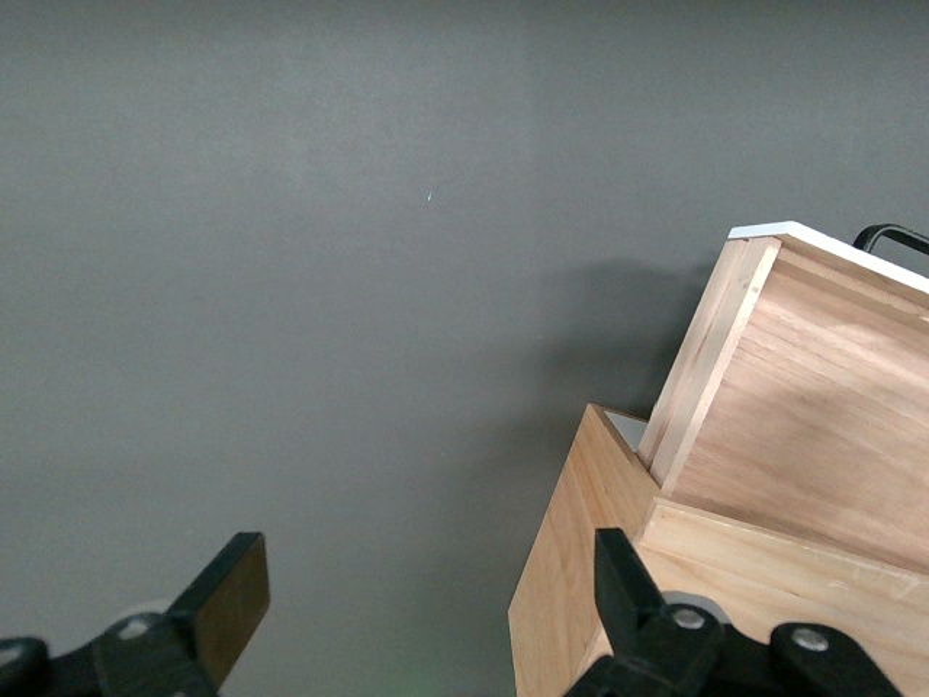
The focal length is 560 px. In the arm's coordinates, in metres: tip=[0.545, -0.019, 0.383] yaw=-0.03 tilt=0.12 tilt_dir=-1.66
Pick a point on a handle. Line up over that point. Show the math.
Handle: at (897, 233)
Where the gripper would land: (460, 335)
Error right in the picture ≈ 0.313 m
Error up in the picture ≈ 0.091 m
Picture right, in the arm's axes = (cos(yaw), sin(yaw)) = (cos(-0.03), sin(-0.03)) = (1.000, -0.030)
Picture up, in the arm's axes = (-sin(yaw), cos(yaw)) = (0.030, 1.000)
Move = error right · picture right + error up · picture up = 0.313 · (1.000, -0.030) + 0.091 · (0.030, 1.000) = (0.316, 0.082) m
Goal = tip + move = (0.545, -0.019) + (0.316, 0.082) = (0.861, 0.063) m
Distance to move = √(0.316² + 0.082²) = 0.326 m
Lined up to begin with (within 0.02 m)? 0.326 ≥ 0.02, so no
